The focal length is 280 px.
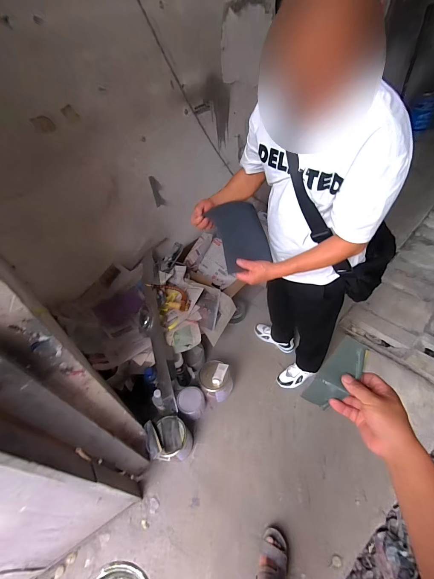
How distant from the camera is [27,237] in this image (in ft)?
3.778

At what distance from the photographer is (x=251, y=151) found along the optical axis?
33.94 inches

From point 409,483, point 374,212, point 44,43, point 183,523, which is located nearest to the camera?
point 409,483

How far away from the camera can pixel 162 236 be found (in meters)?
1.655

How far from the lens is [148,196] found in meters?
1.496

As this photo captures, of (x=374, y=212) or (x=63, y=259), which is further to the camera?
(x=63, y=259)

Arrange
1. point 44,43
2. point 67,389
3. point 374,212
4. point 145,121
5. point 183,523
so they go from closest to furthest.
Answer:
point 374,212 → point 67,389 → point 44,43 → point 183,523 → point 145,121

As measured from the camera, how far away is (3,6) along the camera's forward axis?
2.717 feet

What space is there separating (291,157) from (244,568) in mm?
1428

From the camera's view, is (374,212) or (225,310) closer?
(374,212)

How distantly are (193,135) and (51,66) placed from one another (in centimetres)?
70.0

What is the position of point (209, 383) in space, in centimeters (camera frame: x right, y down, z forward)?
(-3.7, 46.4, 136.3)

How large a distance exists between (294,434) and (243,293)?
83.7 cm

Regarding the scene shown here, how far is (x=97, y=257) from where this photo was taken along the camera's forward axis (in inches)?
56.65

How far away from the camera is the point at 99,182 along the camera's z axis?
129.3 cm

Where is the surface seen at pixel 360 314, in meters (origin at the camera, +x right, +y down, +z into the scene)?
(0.890, 0.155, 1.720)

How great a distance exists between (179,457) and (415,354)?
1.370 meters

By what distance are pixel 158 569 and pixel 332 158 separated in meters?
1.506

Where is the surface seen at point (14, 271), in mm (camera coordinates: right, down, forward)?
(-850, -76, 1165)

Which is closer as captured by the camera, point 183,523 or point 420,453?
point 420,453

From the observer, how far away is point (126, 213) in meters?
1.463

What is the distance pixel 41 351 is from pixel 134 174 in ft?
3.346

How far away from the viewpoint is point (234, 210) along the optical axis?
927 millimetres
